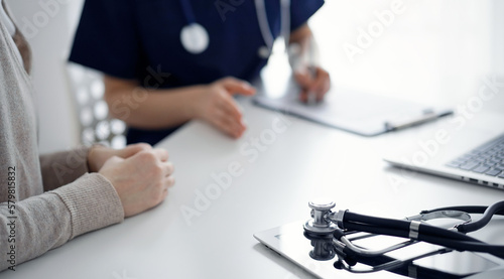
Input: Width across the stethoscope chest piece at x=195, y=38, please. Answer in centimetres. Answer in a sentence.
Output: The breadth of the stethoscope chest piece at x=195, y=38 is about 4.5 centimeters.
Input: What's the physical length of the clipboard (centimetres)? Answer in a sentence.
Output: The estimate for the length of the clipboard is 30.8 centimeters.
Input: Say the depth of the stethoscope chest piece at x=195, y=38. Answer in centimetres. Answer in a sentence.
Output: From the viewpoint of this photo, the stethoscope chest piece at x=195, y=38 is 123.3 centimeters away.
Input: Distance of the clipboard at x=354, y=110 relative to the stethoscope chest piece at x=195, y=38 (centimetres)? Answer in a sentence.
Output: Measured in 3D, the distance from the stethoscope chest piece at x=195, y=38 to the clipboard at x=354, y=110 is 29.1 centimeters.
